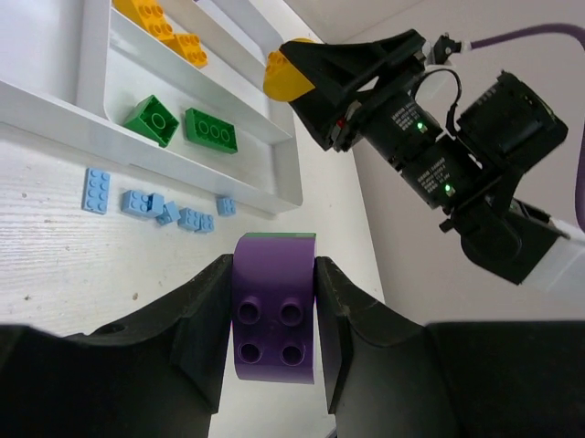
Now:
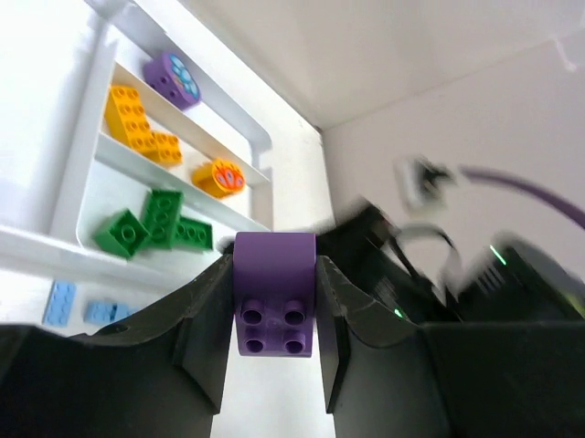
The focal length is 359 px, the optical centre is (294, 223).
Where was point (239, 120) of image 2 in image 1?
[250, 22]
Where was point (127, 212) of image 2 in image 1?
[154, 98]
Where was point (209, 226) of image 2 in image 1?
[232, 127]
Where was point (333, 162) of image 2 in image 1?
hidden
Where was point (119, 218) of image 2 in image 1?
[146, 104]
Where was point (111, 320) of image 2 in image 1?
[149, 213]
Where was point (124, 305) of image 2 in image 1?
[160, 196]
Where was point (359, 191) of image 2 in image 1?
hidden
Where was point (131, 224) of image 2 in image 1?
[160, 113]
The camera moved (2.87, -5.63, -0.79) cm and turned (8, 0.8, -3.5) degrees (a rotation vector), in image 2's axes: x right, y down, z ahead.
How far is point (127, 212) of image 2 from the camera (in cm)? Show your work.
In image 1: (154, 98)
Lens distortion: small
Without the rotation = (154, 98) rotated by (-8, -0.8, 3.5) degrees = (160, 143)
Parallax in y = 143 - 212 = -69 px
Pixels from centre = 143 - 223 = -80 px
Depth = (focal length * move down - pixels from centre * move ahead) / parallax = (359 * (-5.63) - (-80) * (-0.79)) / (-69) = (-2021.17 - 63.2) / (-69) = -2084.37 / (-69) = 30.2 cm
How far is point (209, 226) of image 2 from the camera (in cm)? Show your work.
In image 1: (232, 127)
Lens distortion: small
Without the rotation = (232, 127) rotated by (-8, -0.8, 3.5) degrees = (233, 175)
Parallax in y = 175 - 226 = -51 px
Pixels from centre = 175 - 223 = -48 px
Depth = (focal length * move down - pixels from centre * move ahead) / parallax = (359 * (-5.63) - (-48) * (-0.79)) / (-51) = (-2021.17 - 37.92) / (-51) = -2059.09 / (-51) = 40.4 cm
